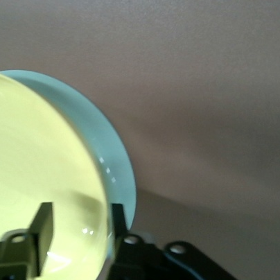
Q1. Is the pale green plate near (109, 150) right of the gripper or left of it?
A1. Right.

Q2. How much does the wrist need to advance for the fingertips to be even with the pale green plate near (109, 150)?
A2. About 22 millimeters.

